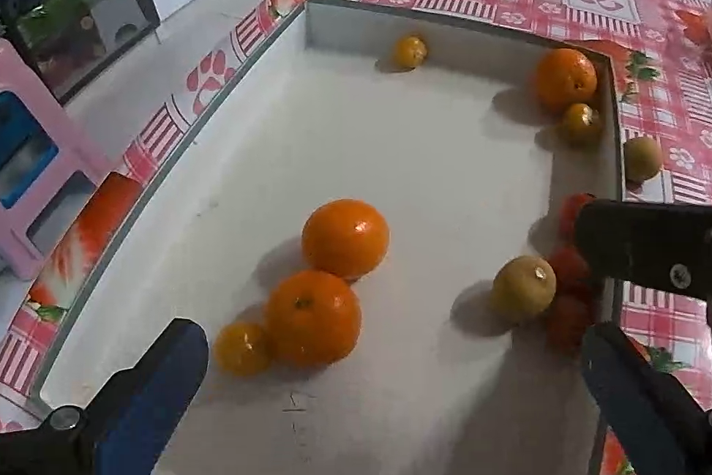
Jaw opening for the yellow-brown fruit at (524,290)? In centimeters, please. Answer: 2.9 cm
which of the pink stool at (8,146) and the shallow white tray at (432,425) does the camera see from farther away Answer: the pink stool
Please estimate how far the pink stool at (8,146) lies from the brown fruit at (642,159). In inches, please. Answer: 43.5 in
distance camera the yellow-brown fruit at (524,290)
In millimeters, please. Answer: 170 mm
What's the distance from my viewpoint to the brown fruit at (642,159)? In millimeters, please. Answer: 223 mm
